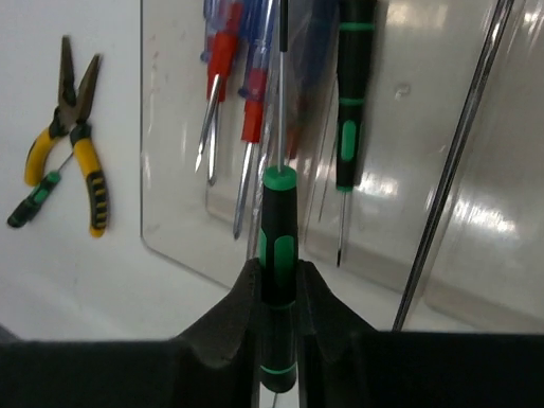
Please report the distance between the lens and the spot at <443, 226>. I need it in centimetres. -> Looks like 21.5 centimetres.
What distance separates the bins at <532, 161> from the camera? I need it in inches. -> 7.3 inches.
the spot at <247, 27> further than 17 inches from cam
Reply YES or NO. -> NO.
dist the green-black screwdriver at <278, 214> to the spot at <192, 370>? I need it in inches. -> Around 3.5 inches, point to point.
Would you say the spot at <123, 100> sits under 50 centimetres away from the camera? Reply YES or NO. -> YES.
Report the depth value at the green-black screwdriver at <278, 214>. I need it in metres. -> About 0.130 metres.
